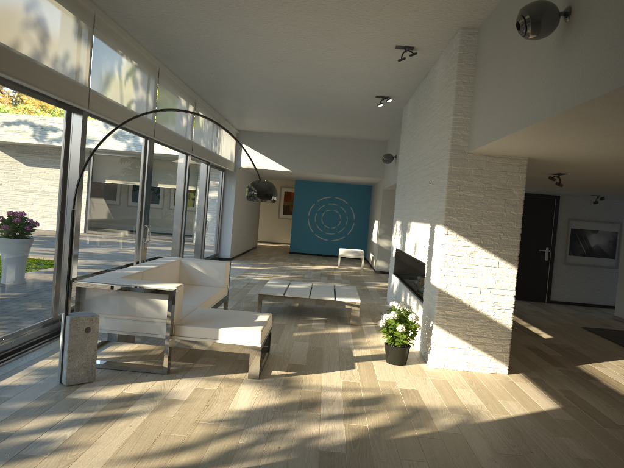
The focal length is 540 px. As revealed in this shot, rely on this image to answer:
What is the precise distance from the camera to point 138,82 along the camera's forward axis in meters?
6.20

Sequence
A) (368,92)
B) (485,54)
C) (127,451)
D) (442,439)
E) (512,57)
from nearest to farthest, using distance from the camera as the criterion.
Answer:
(127,451), (442,439), (512,57), (485,54), (368,92)

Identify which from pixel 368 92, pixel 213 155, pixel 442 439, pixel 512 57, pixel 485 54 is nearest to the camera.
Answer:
pixel 442 439

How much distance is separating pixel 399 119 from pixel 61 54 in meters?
6.26

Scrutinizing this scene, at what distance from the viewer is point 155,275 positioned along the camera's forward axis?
209 inches

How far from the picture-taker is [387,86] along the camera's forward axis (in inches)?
283

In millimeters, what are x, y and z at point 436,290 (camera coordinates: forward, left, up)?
(4862, -1121, -575)

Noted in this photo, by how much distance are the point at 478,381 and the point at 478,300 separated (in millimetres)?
707

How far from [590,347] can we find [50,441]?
18.9 feet

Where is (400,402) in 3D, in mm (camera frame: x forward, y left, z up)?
(3899, -635, -1266)

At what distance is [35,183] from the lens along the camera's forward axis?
4500mm

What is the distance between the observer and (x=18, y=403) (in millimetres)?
3323

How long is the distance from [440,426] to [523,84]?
2.28 metres

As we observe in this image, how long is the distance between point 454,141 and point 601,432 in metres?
2.54

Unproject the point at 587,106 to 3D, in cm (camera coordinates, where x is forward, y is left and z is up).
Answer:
(269, -137, 60)

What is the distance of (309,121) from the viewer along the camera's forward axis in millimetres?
10520

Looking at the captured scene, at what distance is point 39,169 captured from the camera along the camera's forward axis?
4548mm

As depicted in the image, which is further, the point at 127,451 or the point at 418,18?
the point at 418,18

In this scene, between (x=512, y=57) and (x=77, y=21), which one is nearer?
(x=512, y=57)

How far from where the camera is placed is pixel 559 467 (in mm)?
3039

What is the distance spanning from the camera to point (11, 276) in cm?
427

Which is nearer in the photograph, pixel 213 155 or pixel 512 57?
pixel 512 57

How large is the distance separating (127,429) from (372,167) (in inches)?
397
